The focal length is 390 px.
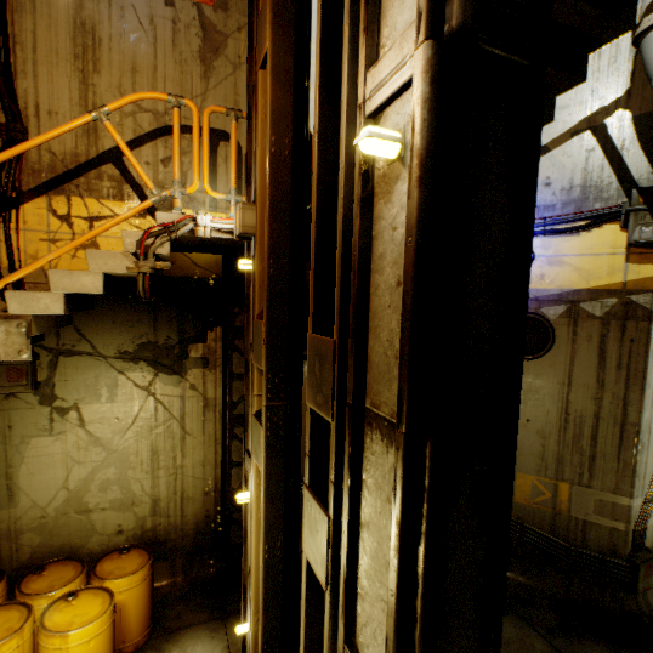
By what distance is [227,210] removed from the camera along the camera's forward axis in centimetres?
675

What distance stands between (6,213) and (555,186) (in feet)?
27.4

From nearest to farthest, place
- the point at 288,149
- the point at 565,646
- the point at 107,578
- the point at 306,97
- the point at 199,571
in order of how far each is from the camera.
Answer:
the point at 288,149 → the point at 306,97 → the point at 107,578 → the point at 565,646 → the point at 199,571

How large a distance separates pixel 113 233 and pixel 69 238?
0.59 meters

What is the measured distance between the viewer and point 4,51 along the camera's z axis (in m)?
5.46

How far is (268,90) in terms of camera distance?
11.9ft

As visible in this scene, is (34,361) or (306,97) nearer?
(306,97)

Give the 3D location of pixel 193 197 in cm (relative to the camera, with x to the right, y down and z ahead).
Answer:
(-219, -212, 653)

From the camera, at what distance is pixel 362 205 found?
1.96 meters

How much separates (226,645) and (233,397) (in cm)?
359

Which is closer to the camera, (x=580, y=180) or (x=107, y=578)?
(x=107, y=578)

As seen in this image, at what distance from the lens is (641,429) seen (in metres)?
5.96

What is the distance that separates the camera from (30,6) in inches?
220

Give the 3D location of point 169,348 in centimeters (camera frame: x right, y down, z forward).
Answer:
(-263, 39, 654)

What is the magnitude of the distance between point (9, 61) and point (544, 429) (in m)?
9.81

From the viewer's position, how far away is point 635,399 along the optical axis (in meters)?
5.98

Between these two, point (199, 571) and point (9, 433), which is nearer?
point (9, 433)

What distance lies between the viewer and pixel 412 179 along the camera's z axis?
1.54 metres

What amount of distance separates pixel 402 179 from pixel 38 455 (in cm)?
687

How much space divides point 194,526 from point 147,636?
5.44 feet

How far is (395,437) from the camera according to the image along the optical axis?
1.63 meters

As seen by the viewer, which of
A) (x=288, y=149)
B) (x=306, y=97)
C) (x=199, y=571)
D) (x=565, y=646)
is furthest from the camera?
(x=199, y=571)

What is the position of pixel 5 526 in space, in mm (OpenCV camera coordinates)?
(-4843, 3025, 5836)
